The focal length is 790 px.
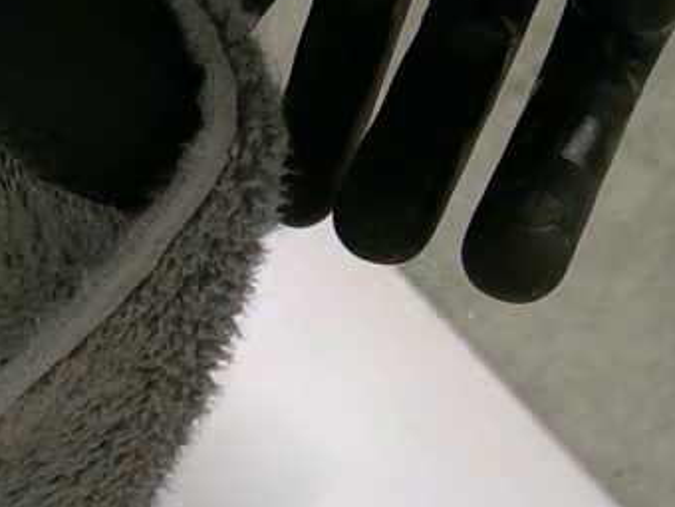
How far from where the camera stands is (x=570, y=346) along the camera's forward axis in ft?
2.01

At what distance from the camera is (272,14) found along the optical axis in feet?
2.23

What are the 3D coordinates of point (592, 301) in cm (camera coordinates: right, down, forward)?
(19.0, 3.6, 60.3)

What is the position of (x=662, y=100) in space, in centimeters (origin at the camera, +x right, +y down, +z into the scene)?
(22.6, -10.7, 57.1)

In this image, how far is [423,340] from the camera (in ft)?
1.89

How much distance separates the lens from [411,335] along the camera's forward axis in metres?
0.57

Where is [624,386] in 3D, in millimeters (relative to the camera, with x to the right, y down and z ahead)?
(213, 100, 600)

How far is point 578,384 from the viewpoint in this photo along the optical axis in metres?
0.61

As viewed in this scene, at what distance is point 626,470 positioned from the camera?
0.60 m

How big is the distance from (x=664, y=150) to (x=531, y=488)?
25.5 cm

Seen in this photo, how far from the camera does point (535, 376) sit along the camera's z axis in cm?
62.5

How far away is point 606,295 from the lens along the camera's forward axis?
23.58 inches

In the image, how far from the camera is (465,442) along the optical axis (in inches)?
20.27
